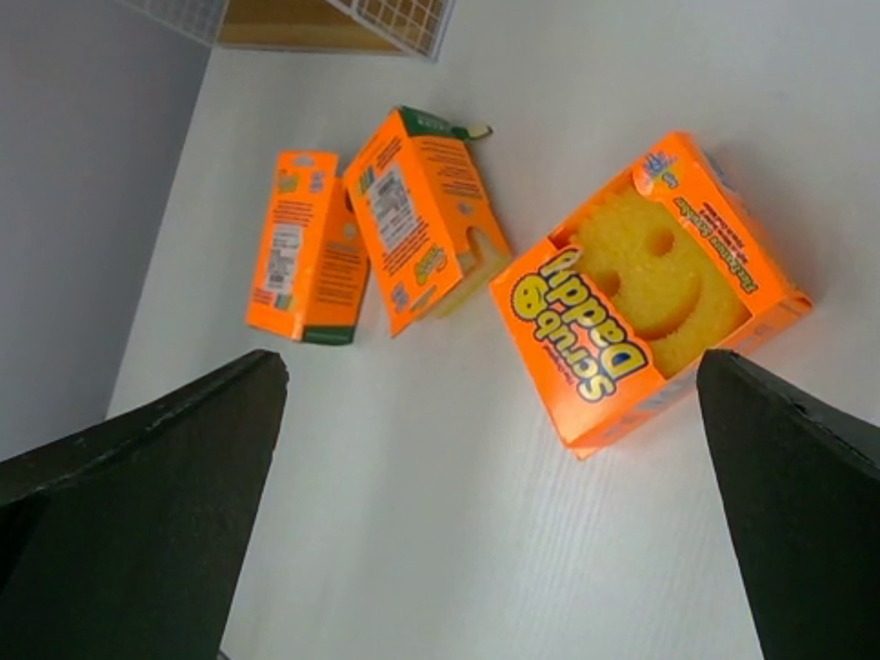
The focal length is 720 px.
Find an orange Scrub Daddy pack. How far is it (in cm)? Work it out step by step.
Location: (657, 273)
Opposite edges: (529, 370), (747, 217)
Size in the image = sqrt((747 - 529)^2 + (370 - 217)^2) = 266 px
Real size ≈ 13.4 cm
Distance = focal length * real size / size in the image = 720 * 13.4 / 266 = 36.3 cm
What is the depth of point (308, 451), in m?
0.524
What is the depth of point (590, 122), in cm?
43.1
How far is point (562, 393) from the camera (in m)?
0.360
